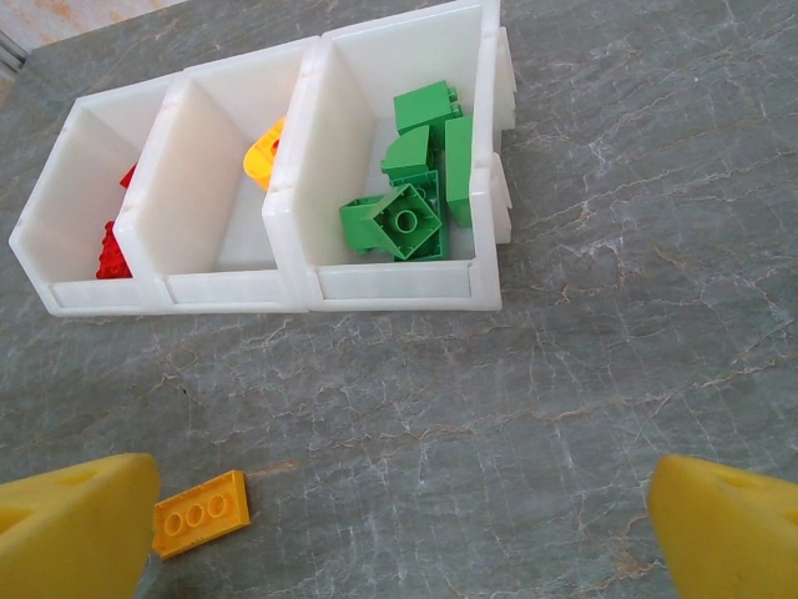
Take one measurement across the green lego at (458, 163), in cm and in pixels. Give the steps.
Physical size ~ 6.9 cm
Opposite edges: (458, 119), (458, 225)
Size in the image = 225 - 119 = 106 px
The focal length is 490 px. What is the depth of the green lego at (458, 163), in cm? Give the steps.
Depth = focal length * physical size / size in the image = 490 * 6.9 / 106 = 31.9 cm
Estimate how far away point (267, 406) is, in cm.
32.0
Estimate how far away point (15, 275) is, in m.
0.48
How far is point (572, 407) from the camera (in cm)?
25.4
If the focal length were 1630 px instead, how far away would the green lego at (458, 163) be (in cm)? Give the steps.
Depth = focal length * physical size / size in the image = 1630 * 6.9 / 106 = 106.1 cm
